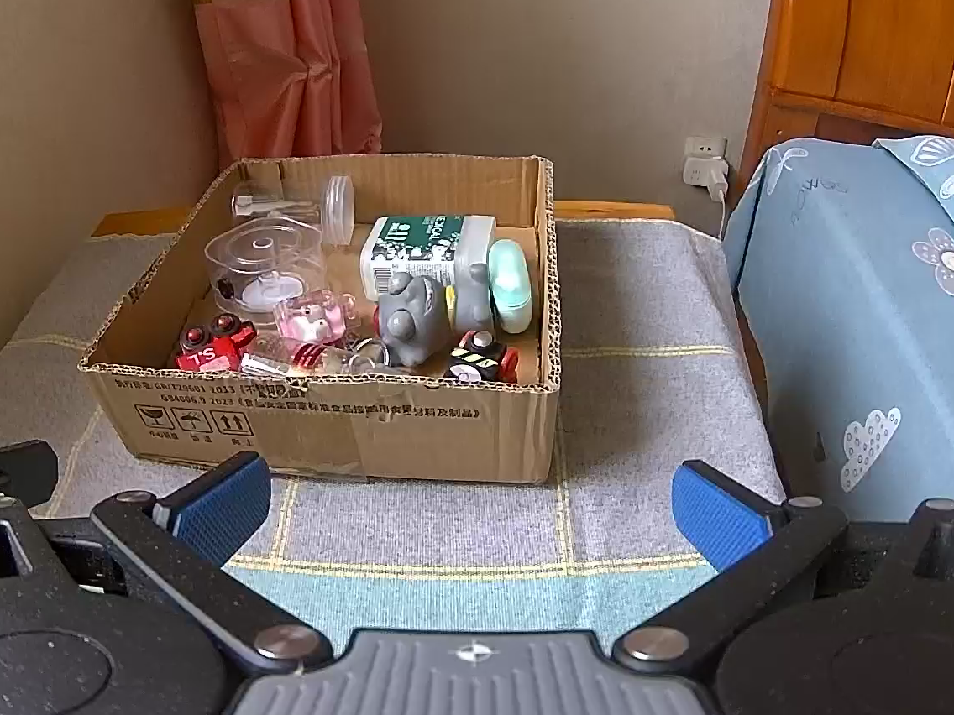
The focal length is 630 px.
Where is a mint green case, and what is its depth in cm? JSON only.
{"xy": [512, 284], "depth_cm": 36.0}
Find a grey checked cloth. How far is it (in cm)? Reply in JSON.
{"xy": [647, 413], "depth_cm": 36.7}
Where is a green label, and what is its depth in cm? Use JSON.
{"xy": [424, 251], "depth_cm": 39.5}
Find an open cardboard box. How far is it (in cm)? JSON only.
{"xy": [327, 430], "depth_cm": 30.2}
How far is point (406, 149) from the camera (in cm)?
121.0
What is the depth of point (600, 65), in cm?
108.4
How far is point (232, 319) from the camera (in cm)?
36.3
